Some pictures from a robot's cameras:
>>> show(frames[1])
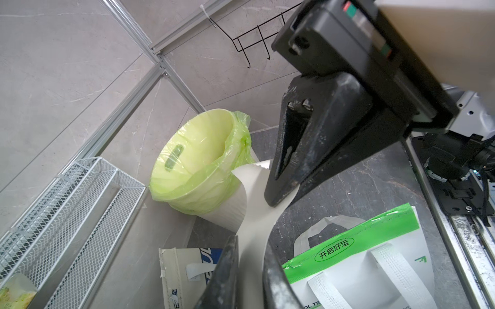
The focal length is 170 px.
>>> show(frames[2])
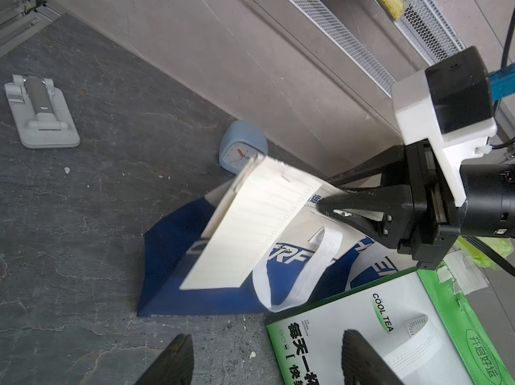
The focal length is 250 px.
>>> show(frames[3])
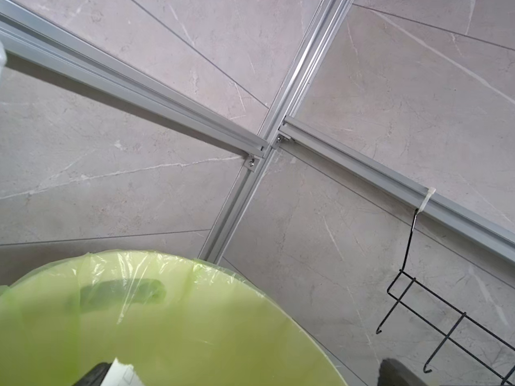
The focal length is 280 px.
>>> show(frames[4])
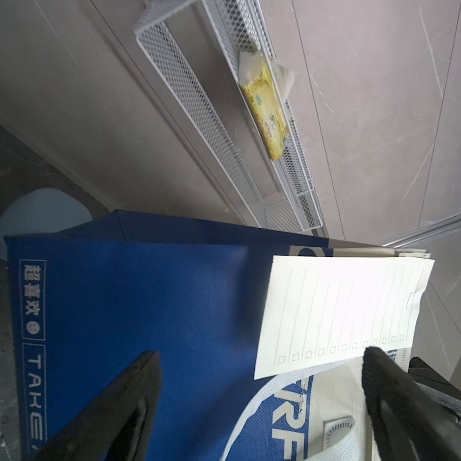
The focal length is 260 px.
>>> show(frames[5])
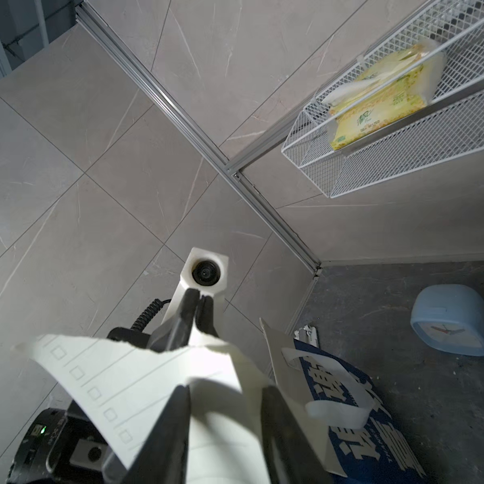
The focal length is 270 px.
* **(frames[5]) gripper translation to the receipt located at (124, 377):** Left by 4 cm, then up by 1 cm, then back by 0 cm
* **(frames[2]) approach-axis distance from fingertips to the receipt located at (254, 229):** 12 cm
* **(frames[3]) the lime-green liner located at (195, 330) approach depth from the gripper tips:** 15 cm
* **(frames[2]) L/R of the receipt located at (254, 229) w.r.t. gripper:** Left
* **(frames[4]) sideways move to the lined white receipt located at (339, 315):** Right by 5 cm
